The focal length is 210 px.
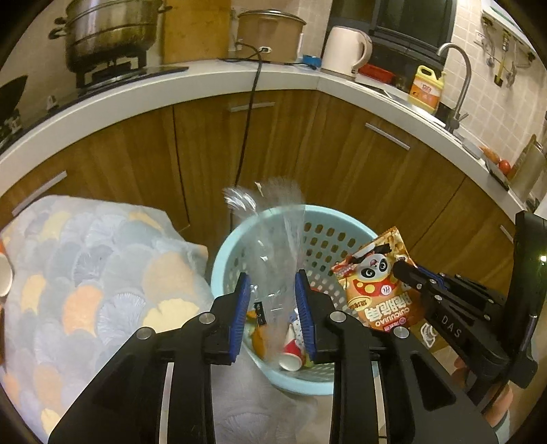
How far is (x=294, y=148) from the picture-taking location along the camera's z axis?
27.74 inches

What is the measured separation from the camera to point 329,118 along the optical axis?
1.911ft

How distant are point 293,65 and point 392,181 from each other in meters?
0.626

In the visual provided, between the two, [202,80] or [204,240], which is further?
[204,240]

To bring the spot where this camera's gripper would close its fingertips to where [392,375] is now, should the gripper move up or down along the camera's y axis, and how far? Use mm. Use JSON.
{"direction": "down", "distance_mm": 18}

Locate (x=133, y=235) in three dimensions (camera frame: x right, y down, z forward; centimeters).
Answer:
(-14.2, 0.9, 17.9)

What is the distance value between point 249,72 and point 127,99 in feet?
0.844

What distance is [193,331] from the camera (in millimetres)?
68

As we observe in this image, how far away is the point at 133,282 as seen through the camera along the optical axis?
148 mm

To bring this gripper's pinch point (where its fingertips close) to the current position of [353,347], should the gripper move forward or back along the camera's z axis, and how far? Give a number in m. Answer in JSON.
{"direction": "back", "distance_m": 0.070}

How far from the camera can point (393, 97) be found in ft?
2.259

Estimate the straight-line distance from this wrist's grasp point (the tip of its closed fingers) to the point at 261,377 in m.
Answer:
0.082

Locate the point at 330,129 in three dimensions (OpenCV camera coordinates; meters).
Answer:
(0.182, -0.308, 0.599)

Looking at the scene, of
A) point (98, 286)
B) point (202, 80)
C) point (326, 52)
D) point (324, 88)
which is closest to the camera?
point (98, 286)

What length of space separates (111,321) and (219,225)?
547 mm

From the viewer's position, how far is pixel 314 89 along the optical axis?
0.539 metres

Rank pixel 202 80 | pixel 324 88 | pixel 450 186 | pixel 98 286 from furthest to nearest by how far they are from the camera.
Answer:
pixel 324 88, pixel 450 186, pixel 202 80, pixel 98 286

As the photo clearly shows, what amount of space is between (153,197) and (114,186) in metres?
0.101

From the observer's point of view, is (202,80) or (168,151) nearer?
(202,80)

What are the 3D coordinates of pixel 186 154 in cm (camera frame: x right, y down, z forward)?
(-18.8, -15.6, 40.7)

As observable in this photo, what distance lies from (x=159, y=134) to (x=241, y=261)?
11.10 inches

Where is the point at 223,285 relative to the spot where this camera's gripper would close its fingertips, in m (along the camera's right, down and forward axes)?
(-0.055, 0.030, 0.090)

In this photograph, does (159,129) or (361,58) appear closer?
(159,129)

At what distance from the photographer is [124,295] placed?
0.452ft

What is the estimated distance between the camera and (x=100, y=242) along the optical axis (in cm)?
16.1

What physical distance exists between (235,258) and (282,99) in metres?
0.459

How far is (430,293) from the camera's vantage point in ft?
0.399
